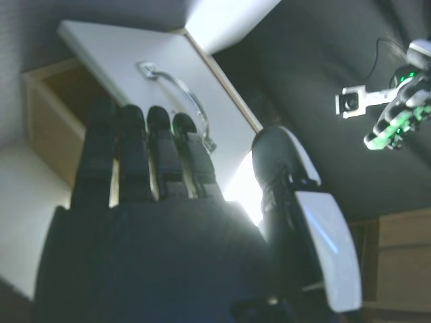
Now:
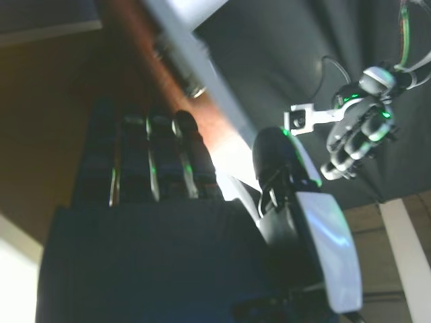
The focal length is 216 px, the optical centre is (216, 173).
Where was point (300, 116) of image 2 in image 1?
[349, 98]
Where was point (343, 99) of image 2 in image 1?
[399, 79]
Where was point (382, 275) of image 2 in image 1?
out of view
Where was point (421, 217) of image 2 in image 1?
out of view
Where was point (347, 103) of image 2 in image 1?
[402, 83]
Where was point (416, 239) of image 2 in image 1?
out of view
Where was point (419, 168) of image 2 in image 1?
out of view
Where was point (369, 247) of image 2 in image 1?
out of view
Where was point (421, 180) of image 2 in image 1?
out of view
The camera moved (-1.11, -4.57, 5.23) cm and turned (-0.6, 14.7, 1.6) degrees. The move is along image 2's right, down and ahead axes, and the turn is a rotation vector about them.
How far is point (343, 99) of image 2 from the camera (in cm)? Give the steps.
Same point in image 1: (399, 79)
Lens distortion: too large to triangulate
Estimated depth ≈ 38.8 cm
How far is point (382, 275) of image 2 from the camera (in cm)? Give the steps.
Same point in image 1: out of view, so can't triangulate
Estimated depth ≈ 162.8 cm
